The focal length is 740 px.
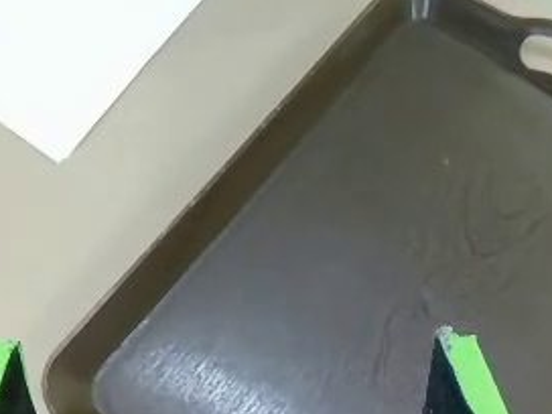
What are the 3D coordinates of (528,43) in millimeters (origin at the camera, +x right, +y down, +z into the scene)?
(179, -111, 487)

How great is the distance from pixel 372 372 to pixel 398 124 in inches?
6.48

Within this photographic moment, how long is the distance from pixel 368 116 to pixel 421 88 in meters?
0.04

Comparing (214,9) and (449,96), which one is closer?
(449,96)

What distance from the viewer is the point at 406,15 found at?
1.673ft

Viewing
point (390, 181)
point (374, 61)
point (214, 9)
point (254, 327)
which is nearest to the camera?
point (254, 327)

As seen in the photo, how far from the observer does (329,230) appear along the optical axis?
0.46 meters

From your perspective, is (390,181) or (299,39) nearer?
(390,181)

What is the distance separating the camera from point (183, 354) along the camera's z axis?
1.417 ft

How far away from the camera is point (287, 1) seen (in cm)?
53.7

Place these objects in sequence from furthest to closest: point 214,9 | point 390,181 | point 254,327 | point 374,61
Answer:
point 214,9
point 374,61
point 390,181
point 254,327

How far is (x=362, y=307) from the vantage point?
1.430ft

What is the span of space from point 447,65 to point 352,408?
0.24m

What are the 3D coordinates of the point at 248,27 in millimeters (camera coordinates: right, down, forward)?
(-20, -132, 530)

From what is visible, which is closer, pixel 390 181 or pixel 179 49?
pixel 390 181

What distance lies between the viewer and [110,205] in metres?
0.48

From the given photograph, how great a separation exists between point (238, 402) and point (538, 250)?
205 millimetres

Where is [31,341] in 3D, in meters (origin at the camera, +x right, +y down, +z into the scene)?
(-0.155, 0.089, 0.447)

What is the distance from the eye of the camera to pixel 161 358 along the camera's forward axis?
43.1 centimetres

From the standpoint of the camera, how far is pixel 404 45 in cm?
50.4

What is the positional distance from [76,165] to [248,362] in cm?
18.4

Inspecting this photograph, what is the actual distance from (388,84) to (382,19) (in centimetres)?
4.7

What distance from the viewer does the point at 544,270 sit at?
43.5 cm
